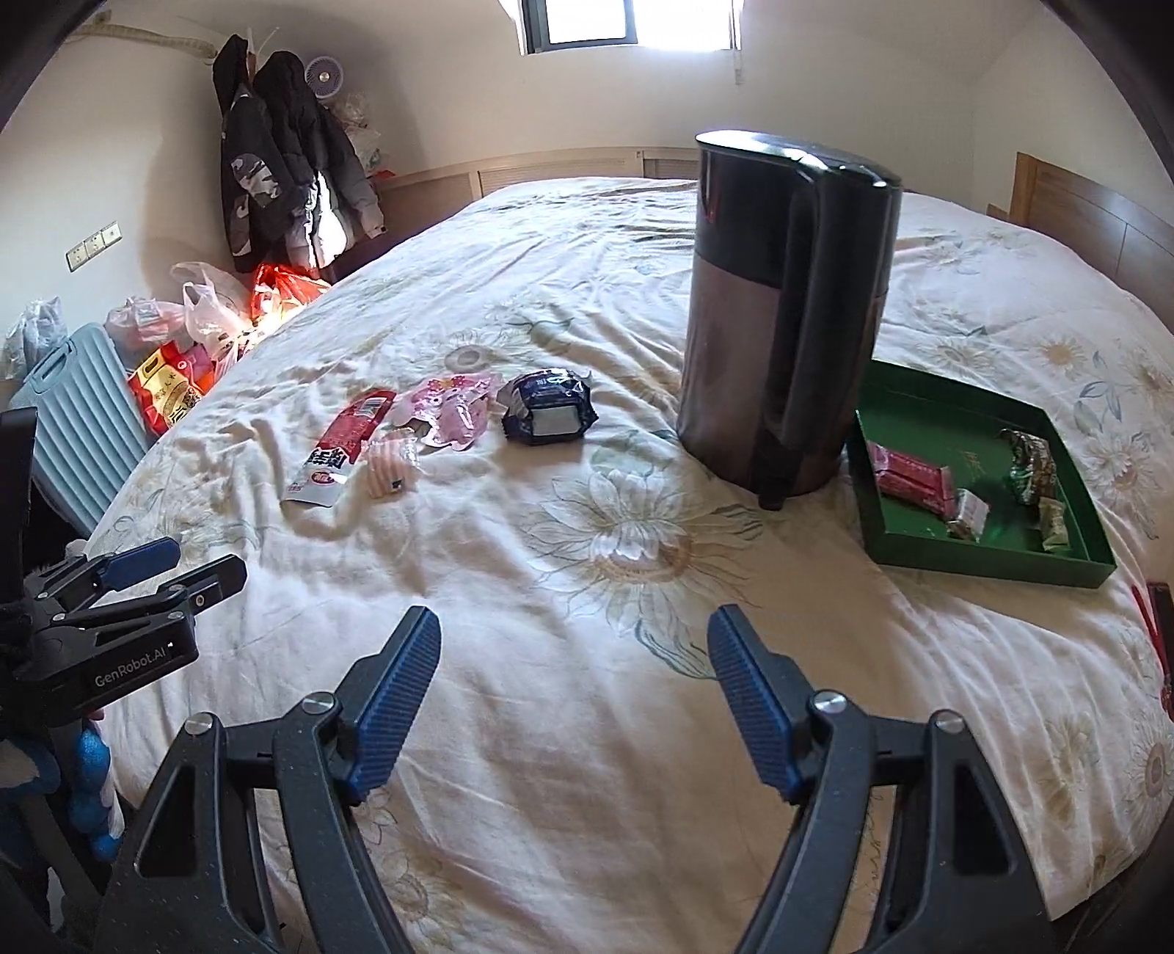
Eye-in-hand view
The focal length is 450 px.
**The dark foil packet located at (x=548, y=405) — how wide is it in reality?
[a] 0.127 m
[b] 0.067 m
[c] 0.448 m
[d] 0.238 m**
[b] 0.067 m

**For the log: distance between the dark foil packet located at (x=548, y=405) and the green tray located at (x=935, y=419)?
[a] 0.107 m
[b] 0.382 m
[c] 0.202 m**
[b] 0.382 m

